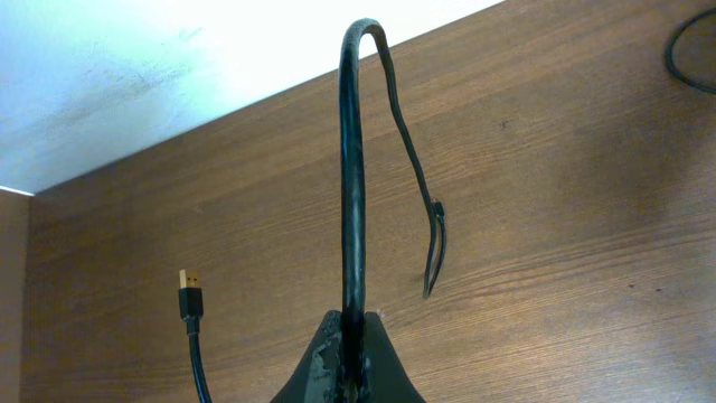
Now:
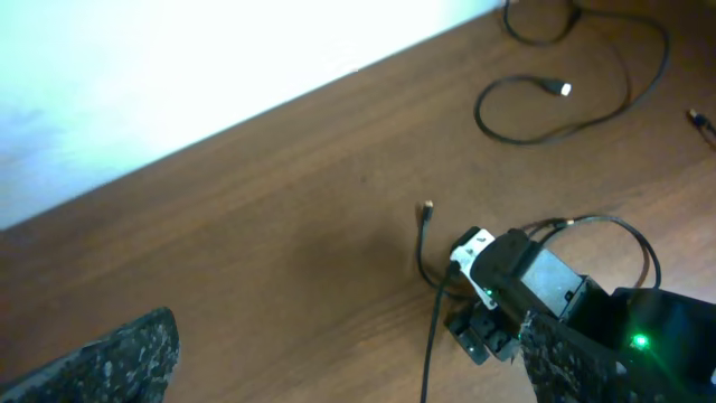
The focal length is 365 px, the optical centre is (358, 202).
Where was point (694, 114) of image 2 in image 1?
out of view
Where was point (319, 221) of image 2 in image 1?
[447, 164]
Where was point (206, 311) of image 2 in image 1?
[324, 240]
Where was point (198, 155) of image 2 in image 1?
[328, 84]
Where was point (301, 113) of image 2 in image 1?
[439, 45]
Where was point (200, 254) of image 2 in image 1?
[323, 184]
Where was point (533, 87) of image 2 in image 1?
out of view
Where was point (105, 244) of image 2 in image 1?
[239, 164]
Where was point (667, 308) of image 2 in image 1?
moved
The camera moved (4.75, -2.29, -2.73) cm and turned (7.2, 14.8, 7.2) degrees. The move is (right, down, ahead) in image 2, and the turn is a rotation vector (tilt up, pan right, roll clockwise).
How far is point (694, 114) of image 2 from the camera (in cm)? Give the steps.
Match in image 1: out of view, so can't triangulate
Depth by eye: about 58.2 cm
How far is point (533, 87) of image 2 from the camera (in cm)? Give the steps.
Match in image 1: out of view, so can't triangulate
Depth by eye: about 62.4 cm
